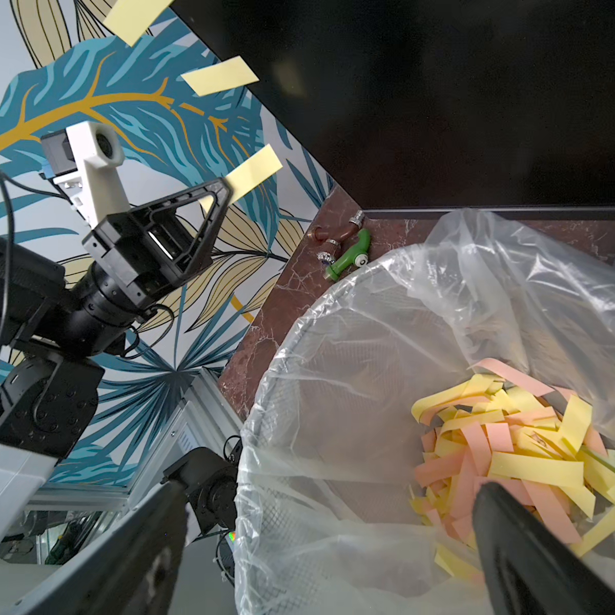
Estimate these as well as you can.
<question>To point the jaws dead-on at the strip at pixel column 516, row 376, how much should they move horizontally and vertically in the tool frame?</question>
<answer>The in-plane displacement from the gripper axis to the strip at pixel column 516, row 376 amounts to 0.161 m to the right and 0.100 m down.</answer>
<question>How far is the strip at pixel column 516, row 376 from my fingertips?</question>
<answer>The gap from the gripper tips to the strip at pixel column 516, row 376 is around 0.261 m.</answer>
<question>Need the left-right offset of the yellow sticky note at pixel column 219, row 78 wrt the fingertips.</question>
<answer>I need to move sideways to line up with the yellow sticky note at pixel column 219, row 78, and the move is 0.083 m to the left.</answer>
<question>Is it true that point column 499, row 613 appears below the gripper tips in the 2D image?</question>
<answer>Yes.</answer>
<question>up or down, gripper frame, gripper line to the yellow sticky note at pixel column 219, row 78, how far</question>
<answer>In the end effector frame, the vertical misalignment between the approach axis and the yellow sticky note at pixel column 219, row 78 is 0.112 m up.</answer>
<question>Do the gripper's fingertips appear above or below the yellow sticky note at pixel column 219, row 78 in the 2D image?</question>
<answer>In the 2D image, the gripper's fingertips are below the yellow sticky note at pixel column 219, row 78.</answer>
